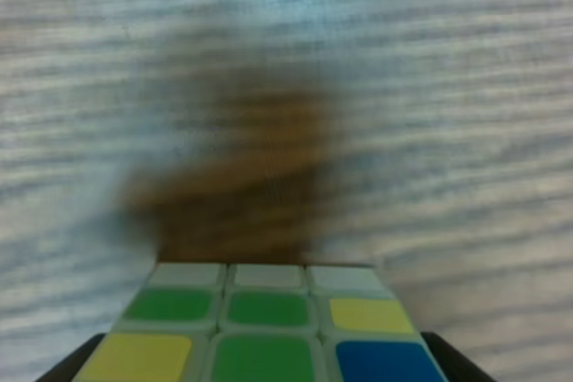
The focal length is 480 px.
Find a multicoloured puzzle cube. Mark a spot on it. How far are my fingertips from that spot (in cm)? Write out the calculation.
Where the fingertips would meet: pixel (258, 361), depth ≈ 9.5 cm
Multicoloured puzzle cube: pixel (258, 357), depth ≈ 7.4 cm
Ahead = object depth - fingertip depth = 7.4 - 9.5 = -2.1 cm
Right of the fingertips ≈ 0.0 cm
Down from the fingertips ≈ -0.8 cm
Total distance = √(ahead² + right² + down²) = √((-2.1)² + 0.0² + (-0.8)²) = 2.2 cm
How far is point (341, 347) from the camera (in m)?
0.08
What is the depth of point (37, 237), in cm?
12.0
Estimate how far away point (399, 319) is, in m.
0.09
